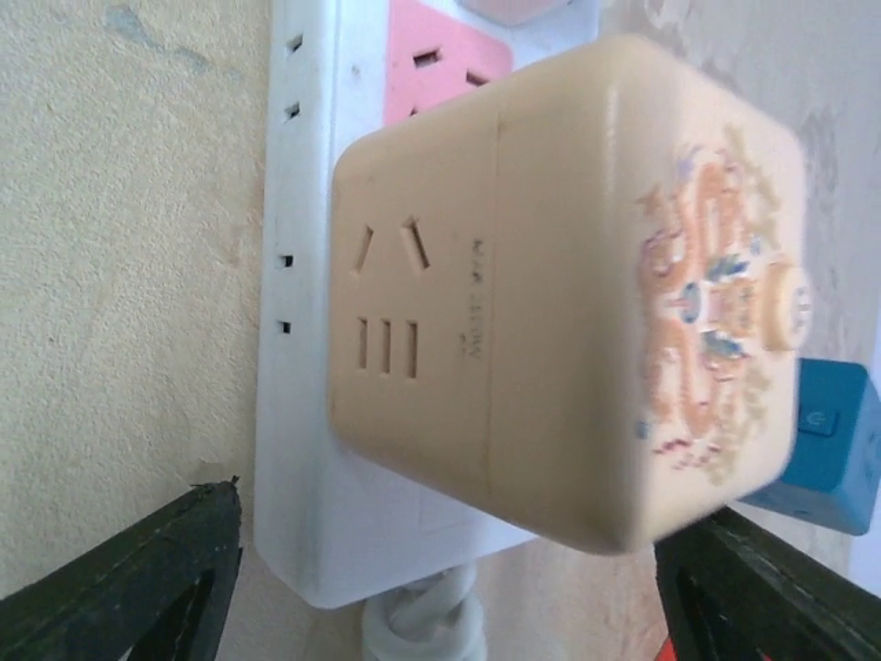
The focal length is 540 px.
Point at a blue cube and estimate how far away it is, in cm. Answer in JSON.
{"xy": [828, 488], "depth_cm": 21.1}
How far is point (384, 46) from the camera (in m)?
0.104
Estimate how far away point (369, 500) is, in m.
0.104
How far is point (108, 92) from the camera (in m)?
0.099
